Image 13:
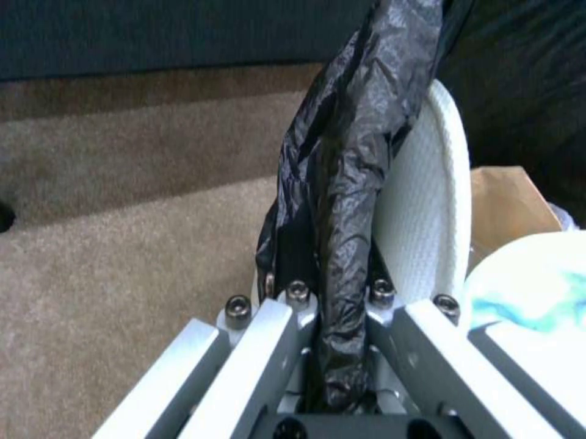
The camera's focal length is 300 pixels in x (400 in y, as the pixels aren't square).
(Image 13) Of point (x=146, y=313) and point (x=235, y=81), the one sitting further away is point (x=235, y=81).
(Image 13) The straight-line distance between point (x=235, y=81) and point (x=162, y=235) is 24.8 centimeters.
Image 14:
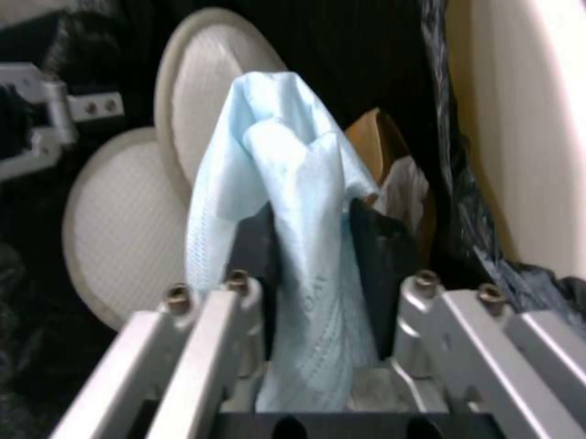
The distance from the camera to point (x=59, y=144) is 17.0 centimeters.
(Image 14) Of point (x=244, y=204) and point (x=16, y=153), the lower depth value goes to point (x=244, y=204).
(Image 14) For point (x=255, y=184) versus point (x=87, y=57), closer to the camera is point (x=255, y=184).
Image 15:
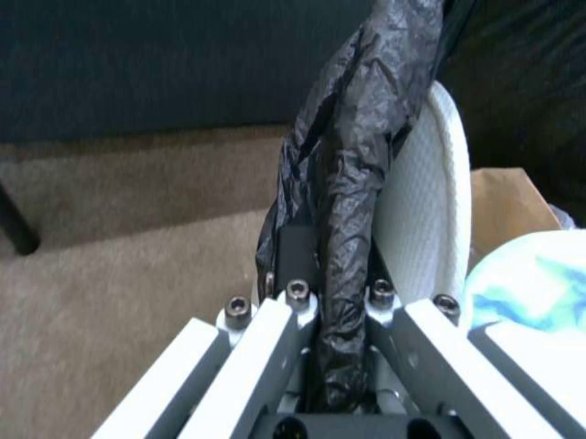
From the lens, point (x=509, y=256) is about 14.3 centimeters away.
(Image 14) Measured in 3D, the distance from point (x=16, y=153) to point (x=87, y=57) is 5.7 centimeters.
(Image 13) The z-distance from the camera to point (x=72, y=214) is 38.0 centimeters.
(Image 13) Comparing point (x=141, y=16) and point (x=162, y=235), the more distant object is point (x=162, y=235).
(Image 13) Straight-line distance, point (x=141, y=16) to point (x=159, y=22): 1.2 centimeters.
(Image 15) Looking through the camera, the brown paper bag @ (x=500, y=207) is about 19.1 centimeters away.
